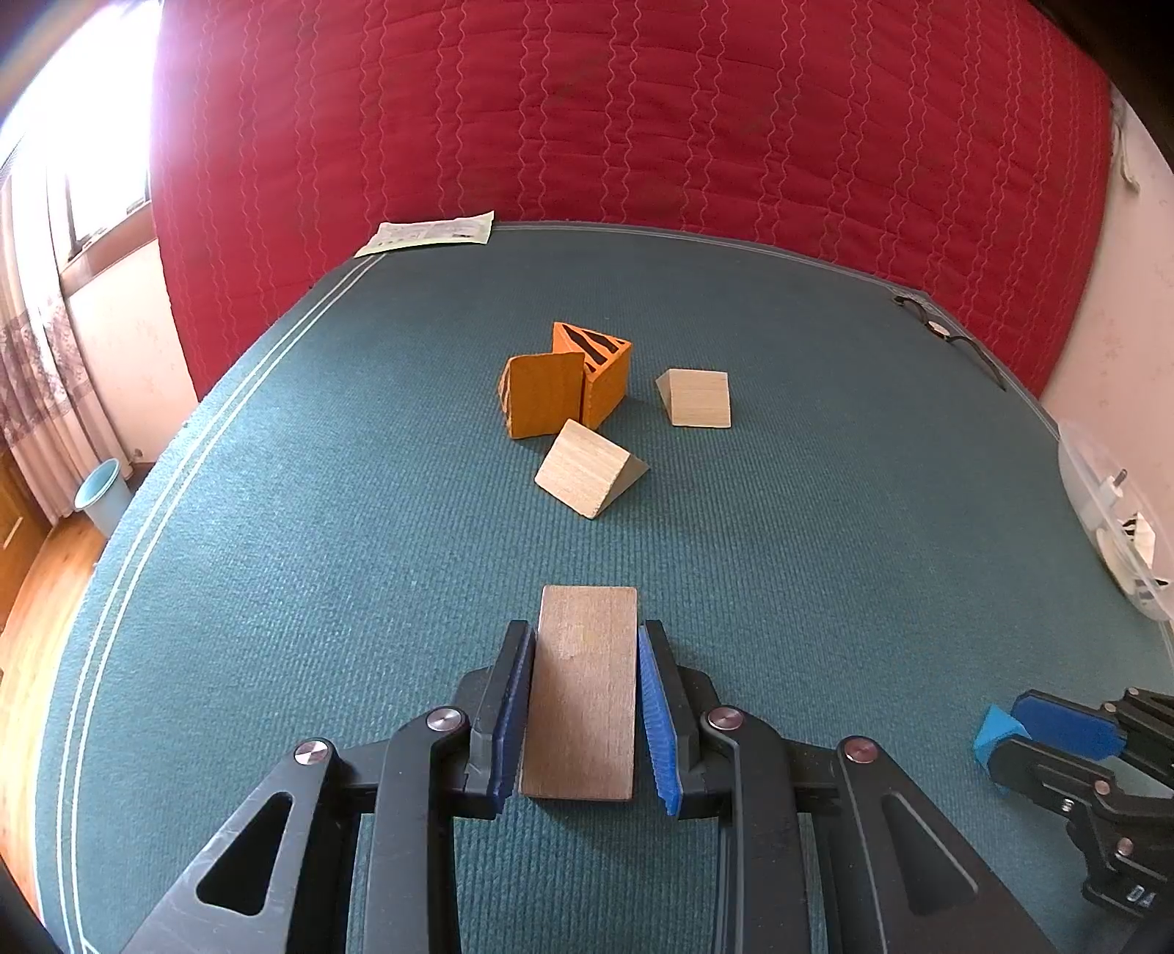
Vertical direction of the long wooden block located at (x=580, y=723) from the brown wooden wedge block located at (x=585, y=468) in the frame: down
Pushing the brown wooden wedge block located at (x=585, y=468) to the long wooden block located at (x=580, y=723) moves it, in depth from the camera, closer
